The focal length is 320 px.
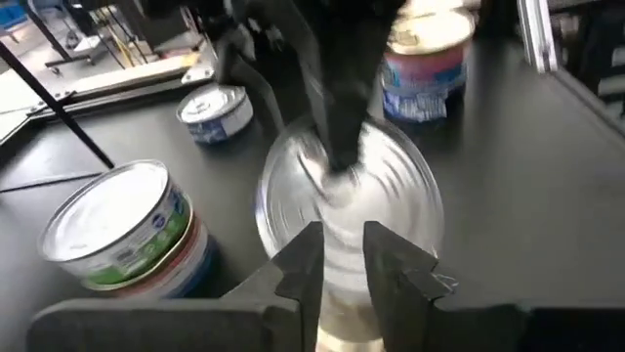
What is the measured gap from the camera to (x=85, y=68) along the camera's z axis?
11.155 ft

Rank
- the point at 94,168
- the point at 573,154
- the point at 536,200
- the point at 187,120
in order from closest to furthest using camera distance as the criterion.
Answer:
the point at 536,200
the point at 573,154
the point at 187,120
the point at 94,168

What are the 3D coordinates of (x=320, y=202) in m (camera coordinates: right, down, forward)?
(0.003, 0.011, 0.146)

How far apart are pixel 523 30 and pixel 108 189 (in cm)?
43.7

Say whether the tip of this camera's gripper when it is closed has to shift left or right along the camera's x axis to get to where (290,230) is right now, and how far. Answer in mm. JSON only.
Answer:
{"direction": "left", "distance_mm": 21}

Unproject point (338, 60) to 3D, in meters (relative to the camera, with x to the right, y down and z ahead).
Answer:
(0.010, -0.049, 0.131)

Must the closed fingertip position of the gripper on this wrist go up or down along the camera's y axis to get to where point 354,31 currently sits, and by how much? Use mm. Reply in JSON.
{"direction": "up", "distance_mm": 81}

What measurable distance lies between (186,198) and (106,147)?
273 mm

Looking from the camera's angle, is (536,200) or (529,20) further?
(529,20)

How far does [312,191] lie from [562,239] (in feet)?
0.556

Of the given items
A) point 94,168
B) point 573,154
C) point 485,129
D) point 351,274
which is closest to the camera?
point 351,274

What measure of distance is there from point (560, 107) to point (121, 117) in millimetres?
550

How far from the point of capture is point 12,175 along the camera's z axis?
425 millimetres

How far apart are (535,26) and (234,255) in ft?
1.258

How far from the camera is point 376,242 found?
87mm

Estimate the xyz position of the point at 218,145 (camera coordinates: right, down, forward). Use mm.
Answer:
(-111, -39, 363)

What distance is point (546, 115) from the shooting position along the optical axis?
0.279 metres

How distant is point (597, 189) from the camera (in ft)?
0.713

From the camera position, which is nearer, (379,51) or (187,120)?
(379,51)

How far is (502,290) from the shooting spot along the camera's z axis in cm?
18.6

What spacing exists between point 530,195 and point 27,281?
1.391 feet

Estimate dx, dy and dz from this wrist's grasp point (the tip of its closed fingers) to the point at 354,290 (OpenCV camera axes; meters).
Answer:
(0.005, 0.024, 0.011)

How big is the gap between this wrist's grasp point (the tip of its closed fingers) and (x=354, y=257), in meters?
0.023

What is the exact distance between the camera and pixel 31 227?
1.098ft

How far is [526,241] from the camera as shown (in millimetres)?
203

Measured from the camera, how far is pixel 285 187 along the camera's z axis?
0.150 meters
